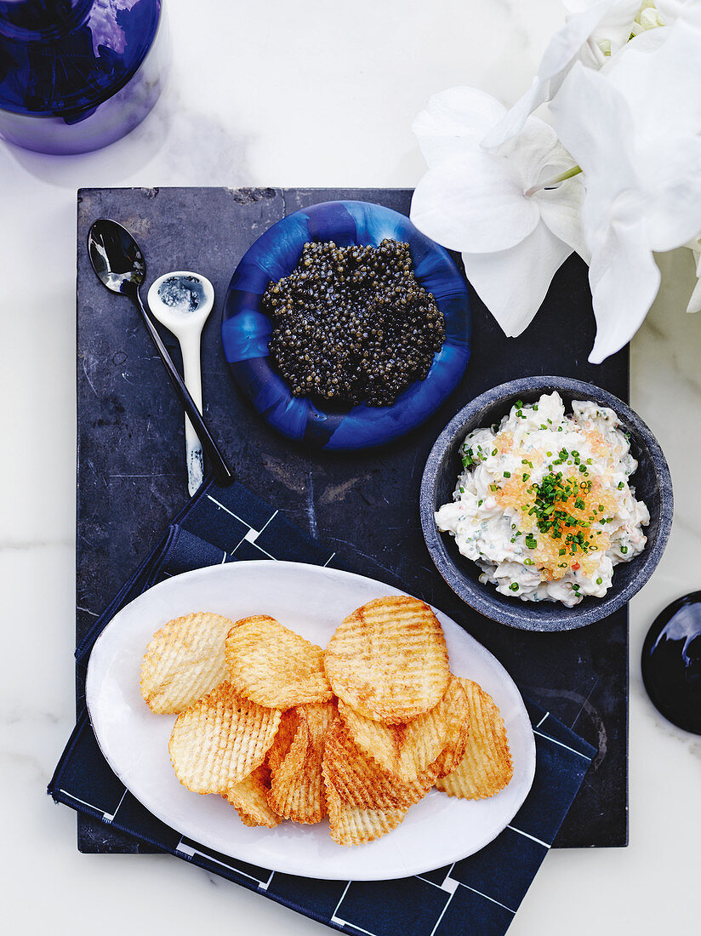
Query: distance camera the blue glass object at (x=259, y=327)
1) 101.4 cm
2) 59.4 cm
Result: 2
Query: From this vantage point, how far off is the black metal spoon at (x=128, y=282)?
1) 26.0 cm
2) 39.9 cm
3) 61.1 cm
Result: 3
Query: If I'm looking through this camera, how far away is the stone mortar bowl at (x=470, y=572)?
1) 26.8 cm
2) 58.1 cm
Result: 2
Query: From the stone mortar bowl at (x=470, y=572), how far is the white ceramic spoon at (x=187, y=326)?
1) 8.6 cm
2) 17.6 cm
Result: 2
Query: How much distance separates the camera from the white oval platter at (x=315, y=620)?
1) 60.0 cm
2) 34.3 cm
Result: 1
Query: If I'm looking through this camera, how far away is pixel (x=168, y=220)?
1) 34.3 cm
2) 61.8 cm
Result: 2
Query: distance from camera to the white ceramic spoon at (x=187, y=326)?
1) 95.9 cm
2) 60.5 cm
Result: 2
